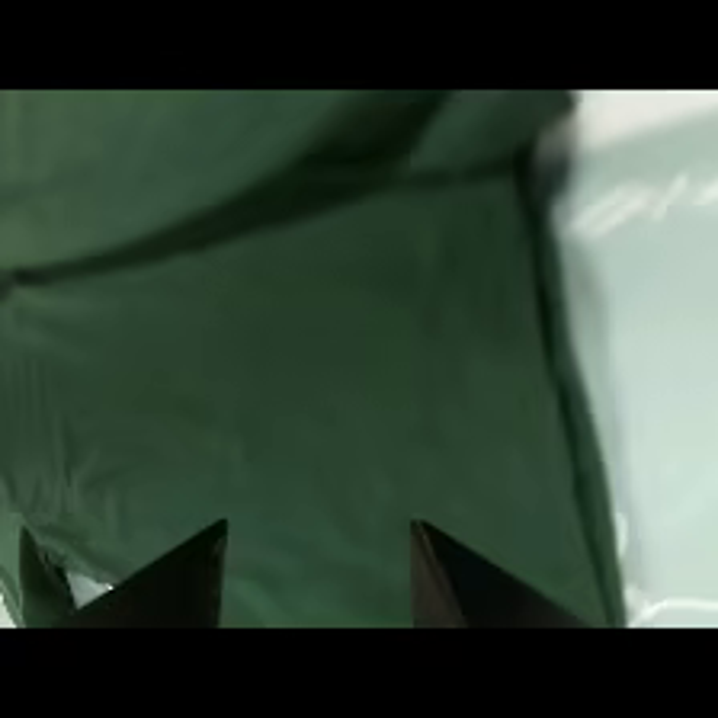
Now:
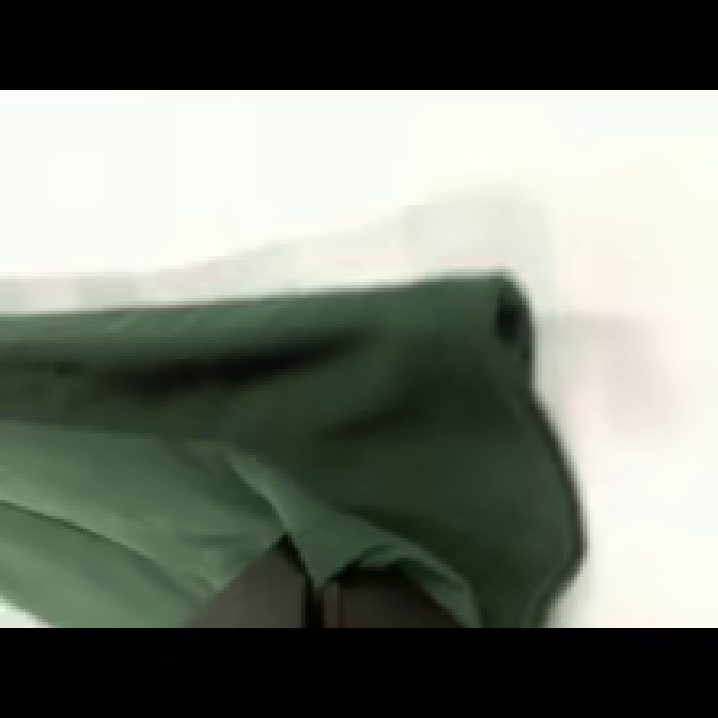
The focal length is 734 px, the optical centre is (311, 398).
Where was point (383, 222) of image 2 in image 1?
out of view
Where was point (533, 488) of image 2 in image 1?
out of view
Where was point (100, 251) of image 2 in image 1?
out of view
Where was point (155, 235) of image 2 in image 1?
out of view
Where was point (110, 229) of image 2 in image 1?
out of view
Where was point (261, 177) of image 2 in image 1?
out of view
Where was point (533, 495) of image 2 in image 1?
out of view
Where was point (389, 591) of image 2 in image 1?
on the gripper
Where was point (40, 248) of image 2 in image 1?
out of view
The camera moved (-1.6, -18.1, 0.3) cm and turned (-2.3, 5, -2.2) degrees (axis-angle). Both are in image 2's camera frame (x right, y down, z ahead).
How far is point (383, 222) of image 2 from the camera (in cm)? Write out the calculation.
In image 1: out of view, so can't triangulate
Depth ≈ 20.5 cm
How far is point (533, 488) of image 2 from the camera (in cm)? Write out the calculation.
In image 1: out of view, so can't triangulate
Depth ≈ 19.0 cm
